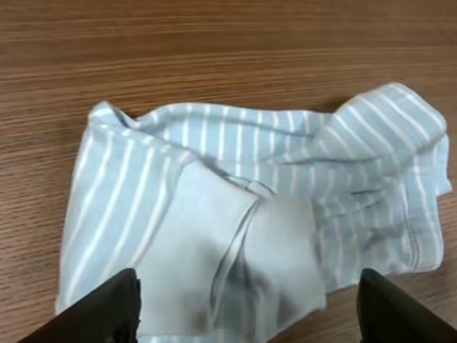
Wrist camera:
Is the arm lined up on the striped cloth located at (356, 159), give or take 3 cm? no
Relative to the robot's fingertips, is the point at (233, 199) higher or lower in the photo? higher
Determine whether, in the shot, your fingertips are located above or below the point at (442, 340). above
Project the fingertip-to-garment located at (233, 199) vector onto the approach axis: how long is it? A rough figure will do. 6 cm
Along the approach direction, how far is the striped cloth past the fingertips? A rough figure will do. 10 cm
